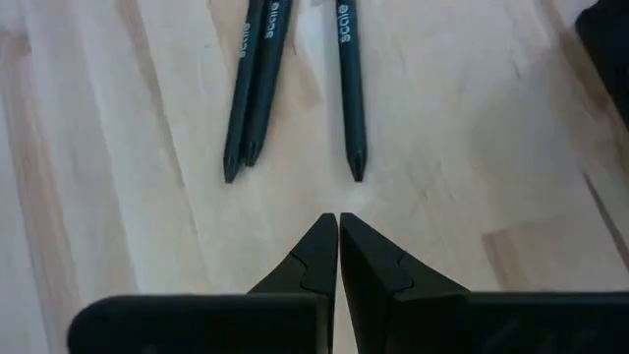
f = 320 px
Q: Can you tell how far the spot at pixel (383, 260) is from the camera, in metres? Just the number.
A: 0.07
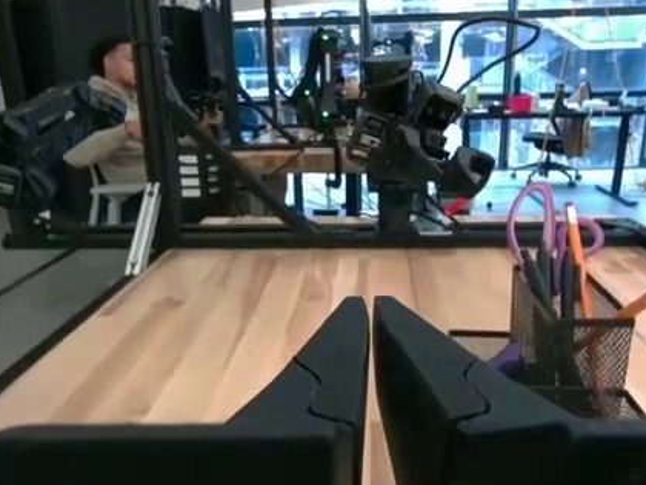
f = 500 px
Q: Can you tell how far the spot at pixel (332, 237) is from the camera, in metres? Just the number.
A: 0.77
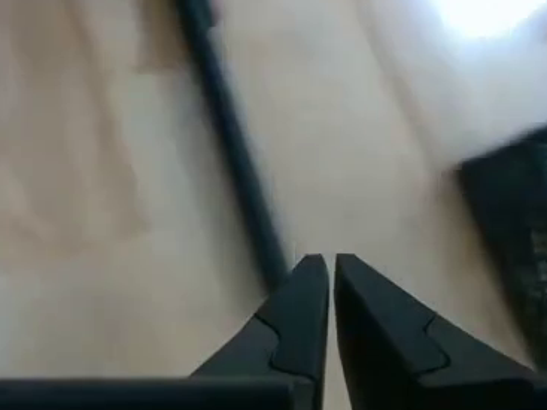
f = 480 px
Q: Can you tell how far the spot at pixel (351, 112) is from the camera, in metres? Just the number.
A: 0.17
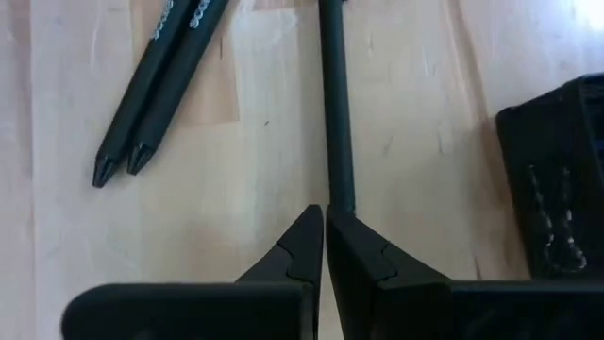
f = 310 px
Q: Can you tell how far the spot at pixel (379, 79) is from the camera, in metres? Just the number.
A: 0.13
